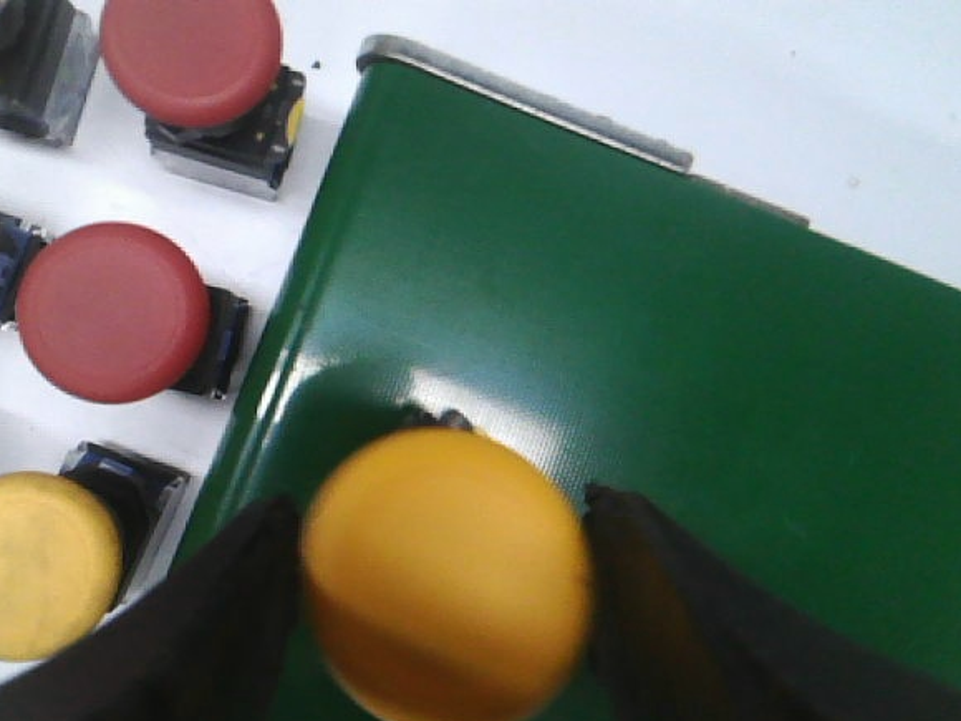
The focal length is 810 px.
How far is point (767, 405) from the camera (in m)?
0.19
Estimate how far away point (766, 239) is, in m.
0.19
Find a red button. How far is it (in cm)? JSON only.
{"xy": [111, 299], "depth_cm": 16.9}
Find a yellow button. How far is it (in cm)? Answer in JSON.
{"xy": [24, 562], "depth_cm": 16.5}
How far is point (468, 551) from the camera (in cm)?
10.3
